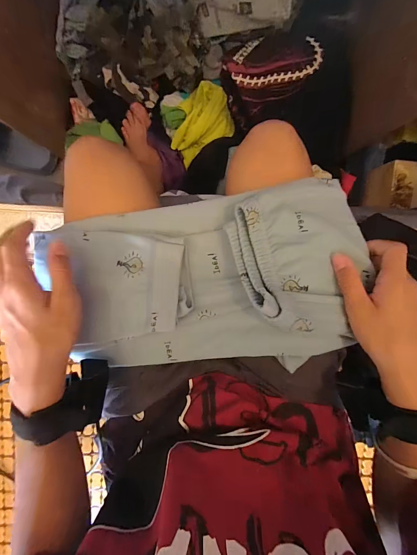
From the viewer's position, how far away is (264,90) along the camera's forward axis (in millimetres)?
699

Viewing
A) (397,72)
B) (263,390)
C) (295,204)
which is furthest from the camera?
(397,72)

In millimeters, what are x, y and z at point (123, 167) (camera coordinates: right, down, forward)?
(-110, -141, 354)

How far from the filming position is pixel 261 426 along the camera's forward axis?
13.24 inches

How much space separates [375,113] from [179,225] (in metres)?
0.708

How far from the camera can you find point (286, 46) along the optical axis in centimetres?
68.2

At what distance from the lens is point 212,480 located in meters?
0.272

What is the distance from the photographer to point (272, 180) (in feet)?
1.131

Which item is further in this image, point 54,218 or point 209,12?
point 209,12

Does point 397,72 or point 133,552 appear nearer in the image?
point 133,552

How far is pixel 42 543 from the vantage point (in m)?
0.272

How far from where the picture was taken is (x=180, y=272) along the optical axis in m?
0.326

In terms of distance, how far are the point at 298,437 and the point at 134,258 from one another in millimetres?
285

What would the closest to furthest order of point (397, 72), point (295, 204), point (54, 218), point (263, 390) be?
point (295, 204)
point (263, 390)
point (54, 218)
point (397, 72)

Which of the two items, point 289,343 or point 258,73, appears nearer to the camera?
point 289,343

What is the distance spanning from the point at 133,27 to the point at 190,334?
0.820 meters

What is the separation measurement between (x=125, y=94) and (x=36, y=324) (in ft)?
2.312

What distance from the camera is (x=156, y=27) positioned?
68.5 centimetres

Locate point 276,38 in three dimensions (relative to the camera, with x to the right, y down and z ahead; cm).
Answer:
(17.1, -59.8, 68.8)

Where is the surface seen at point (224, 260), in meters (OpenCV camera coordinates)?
(0.019, -0.020, 0.335)

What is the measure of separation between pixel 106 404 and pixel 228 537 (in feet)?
0.677

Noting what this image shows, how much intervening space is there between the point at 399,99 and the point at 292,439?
812 millimetres

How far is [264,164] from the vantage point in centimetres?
34.3
